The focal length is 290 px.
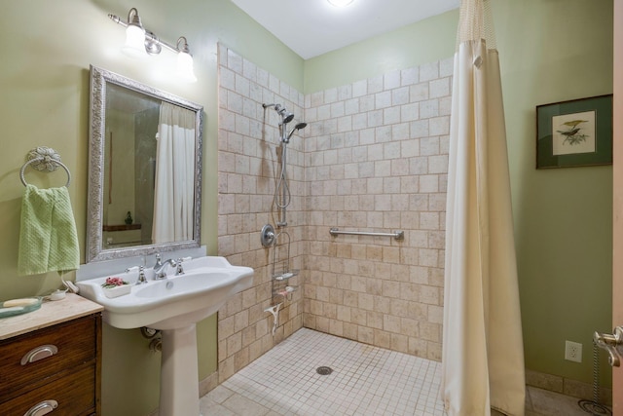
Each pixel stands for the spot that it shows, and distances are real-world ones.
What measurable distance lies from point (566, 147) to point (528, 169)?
226mm

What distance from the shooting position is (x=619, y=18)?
33.2 inches

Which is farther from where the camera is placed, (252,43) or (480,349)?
(252,43)

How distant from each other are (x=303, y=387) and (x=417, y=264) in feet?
4.03

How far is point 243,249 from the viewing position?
2.15m

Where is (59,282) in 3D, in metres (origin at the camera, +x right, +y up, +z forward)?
(-1.10, -0.32, 1.25)

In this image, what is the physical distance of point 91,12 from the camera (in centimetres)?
134

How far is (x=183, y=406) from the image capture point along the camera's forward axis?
145 cm

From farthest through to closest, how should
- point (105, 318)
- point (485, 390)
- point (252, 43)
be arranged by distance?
1. point (252, 43)
2. point (485, 390)
3. point (105, 318)

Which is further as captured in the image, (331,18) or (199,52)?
(331,18)

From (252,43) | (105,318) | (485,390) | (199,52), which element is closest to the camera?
(105,318)

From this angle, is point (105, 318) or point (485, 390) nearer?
point (105, 318)

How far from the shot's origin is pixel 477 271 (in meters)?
1.54

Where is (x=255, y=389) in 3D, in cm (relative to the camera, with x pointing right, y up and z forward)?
(-37, -121, 191)

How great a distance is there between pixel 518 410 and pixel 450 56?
2.34 metres

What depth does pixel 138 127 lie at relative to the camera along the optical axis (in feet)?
5.06

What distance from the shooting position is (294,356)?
7.63ft

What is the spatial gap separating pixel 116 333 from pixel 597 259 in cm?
274

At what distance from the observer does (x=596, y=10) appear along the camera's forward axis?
1730mm

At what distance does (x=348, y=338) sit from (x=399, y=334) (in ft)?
1.59

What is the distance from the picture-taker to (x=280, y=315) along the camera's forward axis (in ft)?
8.30

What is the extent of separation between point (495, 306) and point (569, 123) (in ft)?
4.07

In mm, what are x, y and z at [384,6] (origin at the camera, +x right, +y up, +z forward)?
(543, 1488, 2111)
